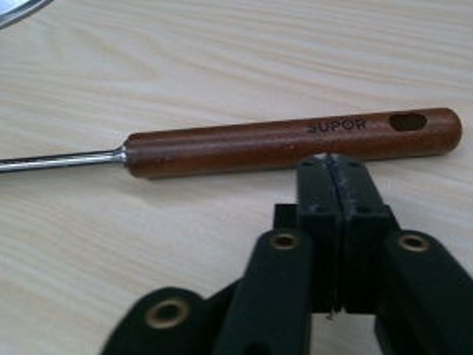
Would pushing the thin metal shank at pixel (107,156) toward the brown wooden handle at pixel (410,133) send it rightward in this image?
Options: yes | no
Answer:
yes
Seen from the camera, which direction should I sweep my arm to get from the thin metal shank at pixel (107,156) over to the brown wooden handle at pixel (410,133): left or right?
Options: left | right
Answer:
right
